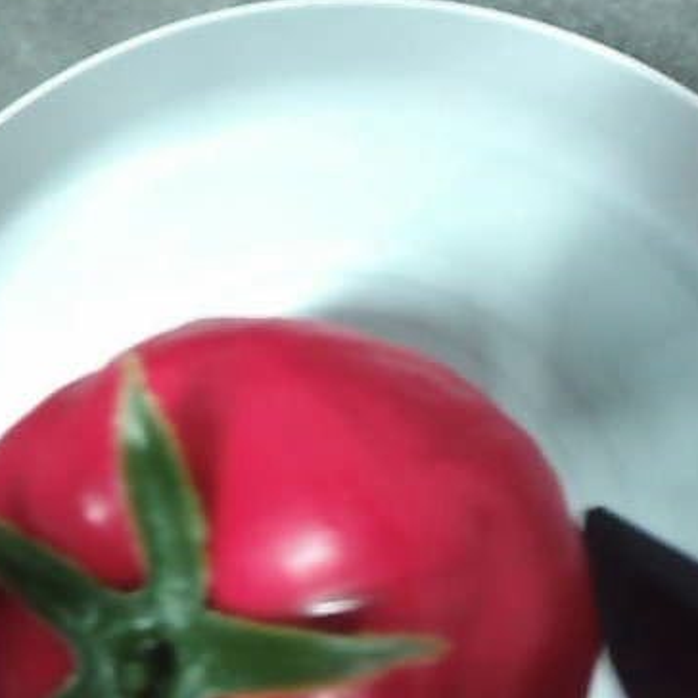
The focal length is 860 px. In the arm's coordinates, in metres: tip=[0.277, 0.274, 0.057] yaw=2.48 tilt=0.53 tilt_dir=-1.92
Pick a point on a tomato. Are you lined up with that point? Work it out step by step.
Tomato: at (376, 503)
Spot straight below the gripper: (273, 537)
Offset right in the picture: about 0.017 m
Offset up in the picture: about 0.008 m
Picture right, in the arm's axes = (cos(yaw), sin(yaw)) = (cos(2.48), sin(2.48)) = (-0.789, 0.614)
Picture up, in the arm's axes = (-sin(yaw), cos(yaw)) = (-0.614, -0.789)
Move = offset right * picture right + offset up * picture up = 0.017 * (-0.789, 0.614) + 0.008 * (-0.614, -0.789) = (-0.018, 0.004) m
Target = tip + move = (0.277, 0.274) + (-0.018, 0.004) = (0.259, 0.278) m
Distance to move = sqrt((-0.018)^2 + 0.004^2) = 0.018 m
Lined up (within 0.02 m)? 0.018 < 0.02, so yes
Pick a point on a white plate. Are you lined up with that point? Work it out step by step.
White plate: at (463, 183)
Spot straight below the gripper: (273, 537)
Offset right in the picture: about 0.029 m
Offset up in the picture: about 0.058 m
Picture right, in the arm's axes = (cos(yaw), sin(yaw)) = (cos(2.48), sin(2.48)) = (-0.789, 0.614)
Picture up, in the arm's axes = (-sin(yaw), cos(yaw)) = (-0.614, -0.789)
Move = offset right * picture right + offset up * picture up = 0.029 * (-0.789, 0.614) + 0.058 * (-0.614, -0.789) = (-0.058, -0.028) m
Target = tip + move = (0.277, 0.274) + (-0.058, -0.028) = (0.219, 0.246) m
Distance to move = sqrt((-0.058)^2 + (-0.028)^2) = 0.064 m
Lined up (within 0.02 m)? 0.064 >= 0.02, so no
